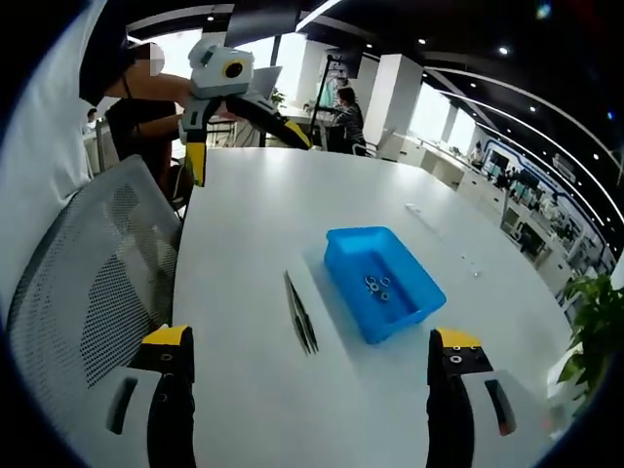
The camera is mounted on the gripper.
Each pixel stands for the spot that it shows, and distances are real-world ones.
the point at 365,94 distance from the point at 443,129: 244 cm
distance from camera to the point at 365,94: 363 cm
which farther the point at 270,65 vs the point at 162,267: the point at 270,65
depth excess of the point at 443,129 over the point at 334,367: 399 cm
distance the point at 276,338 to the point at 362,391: 11 cm
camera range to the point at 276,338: 21 cm
